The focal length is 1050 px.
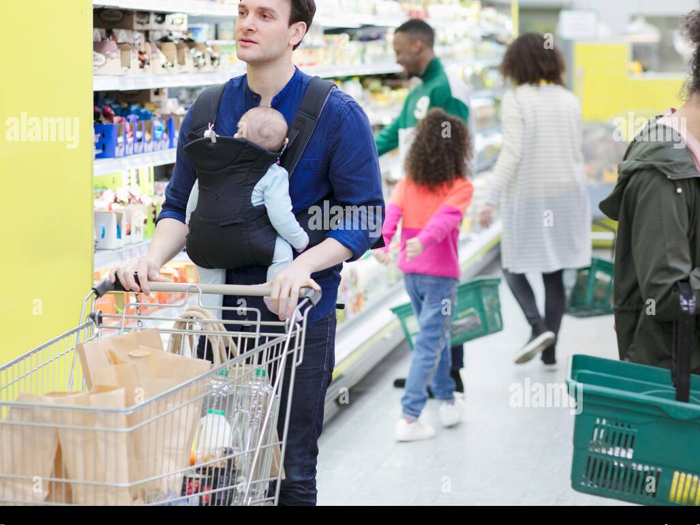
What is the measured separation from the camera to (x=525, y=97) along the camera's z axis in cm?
611

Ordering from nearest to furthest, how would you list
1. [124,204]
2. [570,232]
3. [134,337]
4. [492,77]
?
[134,337]
[124,204]
[570,232]
[492,77]

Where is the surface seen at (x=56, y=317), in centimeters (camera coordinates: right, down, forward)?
(-101, 19, 362)

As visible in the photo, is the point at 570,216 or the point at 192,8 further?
the point at 570,216

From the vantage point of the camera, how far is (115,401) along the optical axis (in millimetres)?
1963

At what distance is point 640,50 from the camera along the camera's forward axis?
17.9m

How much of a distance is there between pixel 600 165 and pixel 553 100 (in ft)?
14.3

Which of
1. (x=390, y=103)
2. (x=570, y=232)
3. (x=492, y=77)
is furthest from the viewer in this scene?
(x=492, y=77)

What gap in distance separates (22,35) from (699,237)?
229 centimetres

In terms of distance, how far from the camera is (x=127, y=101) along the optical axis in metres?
4.71

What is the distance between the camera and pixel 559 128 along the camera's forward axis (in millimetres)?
6107

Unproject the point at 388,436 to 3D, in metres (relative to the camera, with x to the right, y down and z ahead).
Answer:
(0.19, 0.83, 5.06)

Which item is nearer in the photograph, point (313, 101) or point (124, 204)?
point (313, 101)

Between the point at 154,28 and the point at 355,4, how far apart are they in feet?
8.29

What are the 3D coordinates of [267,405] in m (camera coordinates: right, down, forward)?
(-0.18, 0.31, 2.33)

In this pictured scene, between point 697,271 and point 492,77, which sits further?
point 492,77

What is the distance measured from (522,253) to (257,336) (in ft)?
13.3

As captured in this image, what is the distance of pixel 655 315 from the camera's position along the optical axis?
2.46 m

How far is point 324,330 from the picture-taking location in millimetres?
2685

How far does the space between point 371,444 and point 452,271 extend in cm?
89

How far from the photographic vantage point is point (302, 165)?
262 cm

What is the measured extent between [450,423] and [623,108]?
6298mm

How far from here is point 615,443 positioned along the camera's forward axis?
1978mm
